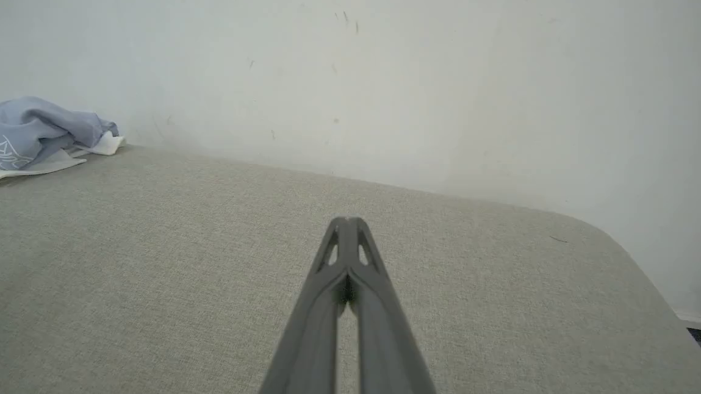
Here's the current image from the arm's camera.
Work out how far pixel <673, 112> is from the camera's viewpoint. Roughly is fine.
About 42 centimeters.
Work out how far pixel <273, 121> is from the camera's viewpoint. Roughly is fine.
About 56 centimeters.
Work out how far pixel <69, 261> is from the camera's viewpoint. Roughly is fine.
About 26 centimeters.
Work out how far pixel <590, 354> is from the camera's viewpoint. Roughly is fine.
About 25 centimeters.
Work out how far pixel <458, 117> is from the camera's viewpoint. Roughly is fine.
About 49 centimeters.
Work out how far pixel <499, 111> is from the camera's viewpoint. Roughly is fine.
About 47 centimeters.
